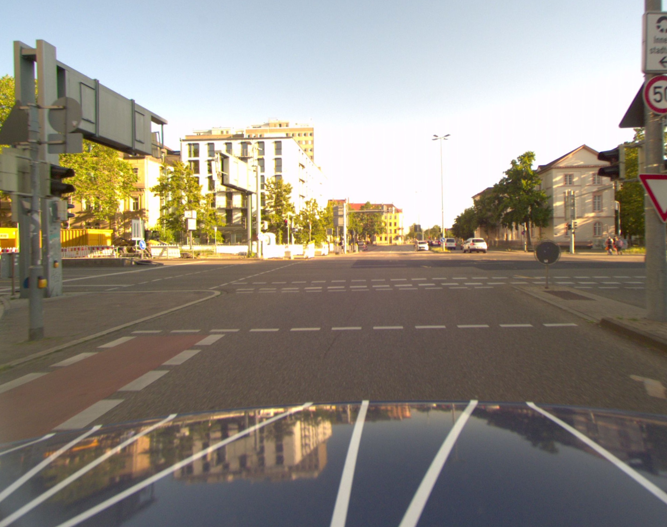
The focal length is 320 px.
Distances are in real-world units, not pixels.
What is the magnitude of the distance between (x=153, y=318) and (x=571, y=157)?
57312mm

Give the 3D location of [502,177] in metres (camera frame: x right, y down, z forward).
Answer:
(28.68, -14.48, 50.82)

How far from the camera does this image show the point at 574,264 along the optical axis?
1688 cm

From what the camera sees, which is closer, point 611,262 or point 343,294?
point 343,294

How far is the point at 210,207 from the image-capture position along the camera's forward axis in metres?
54.4

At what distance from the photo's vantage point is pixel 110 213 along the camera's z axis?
50005 mm

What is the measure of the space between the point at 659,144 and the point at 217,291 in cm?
6156

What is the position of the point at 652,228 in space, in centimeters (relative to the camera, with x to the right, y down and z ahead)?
(4679, -498, 4213)

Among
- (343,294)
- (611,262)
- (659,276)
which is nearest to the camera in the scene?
(343,294)

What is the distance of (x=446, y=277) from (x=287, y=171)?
43833mm

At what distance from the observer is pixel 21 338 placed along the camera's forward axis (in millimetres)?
6525

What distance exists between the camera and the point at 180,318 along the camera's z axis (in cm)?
756

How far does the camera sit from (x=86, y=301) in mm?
10097

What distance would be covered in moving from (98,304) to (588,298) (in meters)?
13.1

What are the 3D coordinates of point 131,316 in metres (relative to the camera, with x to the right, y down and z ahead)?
(-4.57, 1.18, 7.98)

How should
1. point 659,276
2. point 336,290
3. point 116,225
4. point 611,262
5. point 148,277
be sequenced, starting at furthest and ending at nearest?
1. point 116,225
2. point 611,262
3. point 148,277
4. point 659,276
5. point 336,290

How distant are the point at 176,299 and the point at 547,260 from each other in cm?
1042

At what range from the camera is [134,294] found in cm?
1133

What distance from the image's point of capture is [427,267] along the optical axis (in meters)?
17.2

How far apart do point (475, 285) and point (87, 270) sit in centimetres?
2128

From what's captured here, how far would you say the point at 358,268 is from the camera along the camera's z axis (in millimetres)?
16890

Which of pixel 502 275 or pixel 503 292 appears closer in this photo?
pixel 503 292

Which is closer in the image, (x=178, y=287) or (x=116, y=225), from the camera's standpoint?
(x=178, y=287)
